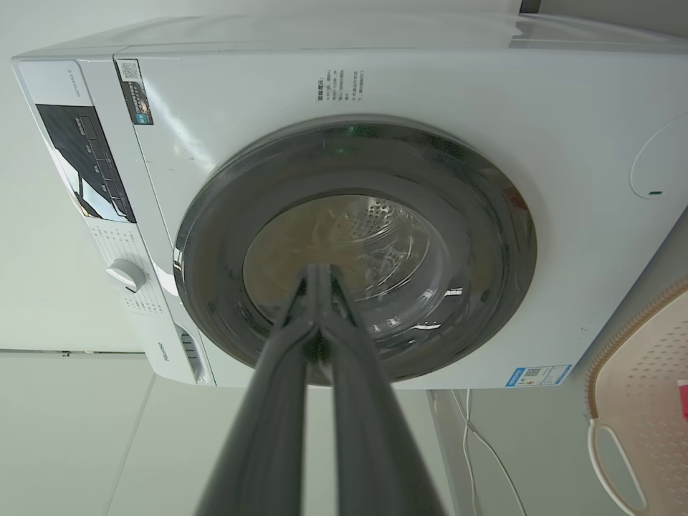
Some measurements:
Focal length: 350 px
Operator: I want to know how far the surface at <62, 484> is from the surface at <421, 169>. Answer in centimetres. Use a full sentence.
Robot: The distance of the surface at <62, 484> from the surface at <421, 169> is about 148.9 cm.
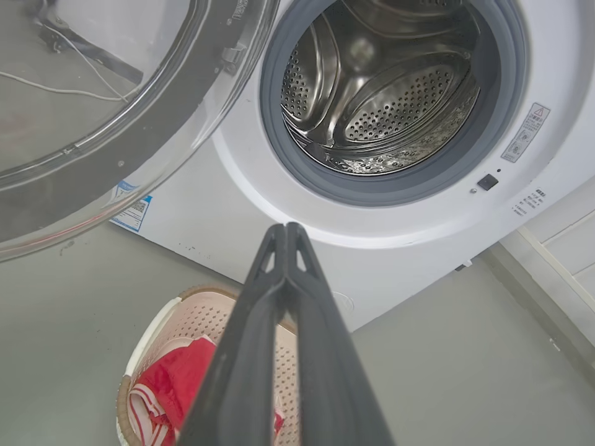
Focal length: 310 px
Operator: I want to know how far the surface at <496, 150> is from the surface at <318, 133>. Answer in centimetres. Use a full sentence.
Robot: The distance of the surface at <496, 150> from the surface at <318, 133> is about 49.4 cm.
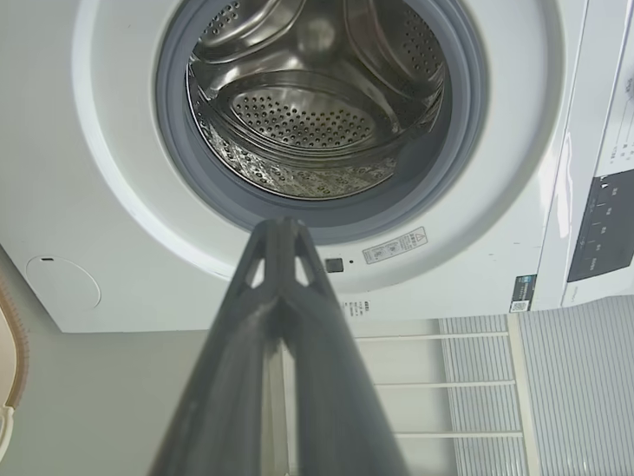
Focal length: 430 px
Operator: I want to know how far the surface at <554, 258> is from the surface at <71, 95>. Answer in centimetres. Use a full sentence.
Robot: The distance of the surface at <554, 258> from the surface at <71, 95> is about 57.8 cm.
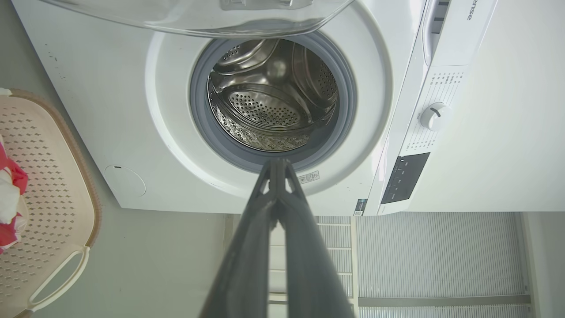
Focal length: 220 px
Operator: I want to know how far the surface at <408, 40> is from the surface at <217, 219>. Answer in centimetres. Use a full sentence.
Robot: The distance of the surface at <408, 40> from the surface at <217, 219> is about 152.6 cm.
